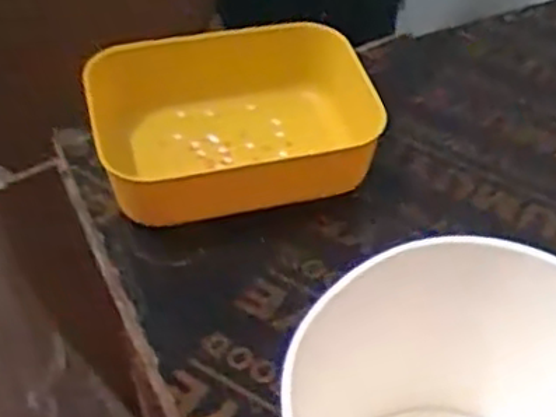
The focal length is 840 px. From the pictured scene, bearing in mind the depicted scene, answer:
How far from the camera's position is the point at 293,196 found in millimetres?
568

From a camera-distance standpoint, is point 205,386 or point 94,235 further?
point 94,235

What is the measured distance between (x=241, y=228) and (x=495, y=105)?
0.245 meters

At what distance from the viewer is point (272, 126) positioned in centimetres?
64.0

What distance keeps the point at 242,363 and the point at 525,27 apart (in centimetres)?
42.6

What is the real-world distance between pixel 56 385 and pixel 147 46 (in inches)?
13.70

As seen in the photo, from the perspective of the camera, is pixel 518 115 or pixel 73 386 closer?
pixel 518 115

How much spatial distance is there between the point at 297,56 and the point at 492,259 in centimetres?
30.7

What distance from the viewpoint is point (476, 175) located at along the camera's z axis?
62.3cm

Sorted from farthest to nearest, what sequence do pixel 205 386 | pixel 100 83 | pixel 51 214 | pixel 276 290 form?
pixel 51 214 → pixel 100 83 → pixel 276 290 → pixel 205 386

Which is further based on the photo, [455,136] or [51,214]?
[51,214]

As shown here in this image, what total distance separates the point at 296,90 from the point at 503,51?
0.192m

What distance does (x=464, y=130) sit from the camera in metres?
0.662

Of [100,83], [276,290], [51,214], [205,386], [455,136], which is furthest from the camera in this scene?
[51,214]

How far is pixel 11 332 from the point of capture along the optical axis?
76.8 cm

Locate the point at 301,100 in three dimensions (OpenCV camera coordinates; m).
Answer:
(0.019, -0.085, 0.657)

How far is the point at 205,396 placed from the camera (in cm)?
47.8

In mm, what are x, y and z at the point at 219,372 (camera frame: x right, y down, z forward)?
(-34, 97, 492)

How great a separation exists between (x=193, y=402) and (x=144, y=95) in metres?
0.249

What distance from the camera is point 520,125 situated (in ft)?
2.153

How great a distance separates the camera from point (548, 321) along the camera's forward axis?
399 millimetres

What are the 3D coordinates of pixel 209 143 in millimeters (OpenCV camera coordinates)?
(-52, -49, 636)

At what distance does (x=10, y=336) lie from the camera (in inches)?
30.11
